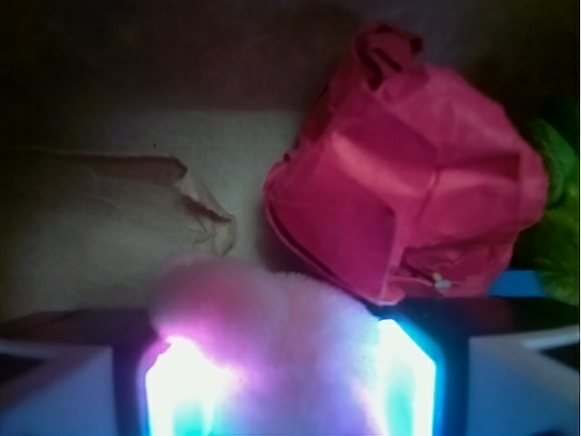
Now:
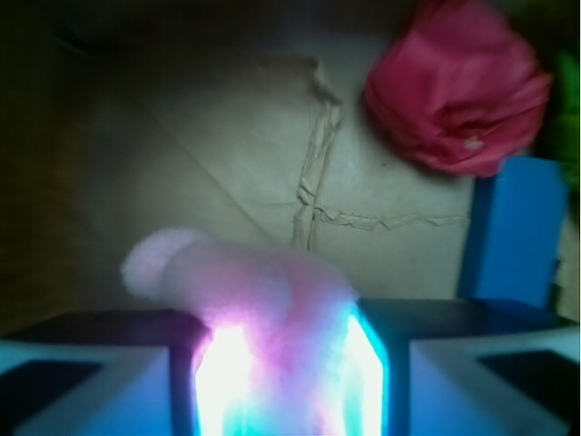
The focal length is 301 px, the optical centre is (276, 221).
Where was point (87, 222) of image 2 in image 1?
out of view
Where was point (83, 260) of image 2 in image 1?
out of view
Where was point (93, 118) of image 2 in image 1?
out of view
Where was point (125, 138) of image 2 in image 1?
out of view
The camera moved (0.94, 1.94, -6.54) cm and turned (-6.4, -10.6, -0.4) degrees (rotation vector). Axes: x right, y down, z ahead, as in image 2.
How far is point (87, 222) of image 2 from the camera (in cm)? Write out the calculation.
Match in image 1: out of view, so can't triangulate
Depth ≈ 13.6 cm
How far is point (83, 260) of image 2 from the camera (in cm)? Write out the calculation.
Match in image 1: out of view, so can't triangulate
Depth ≈ 13.4 cm
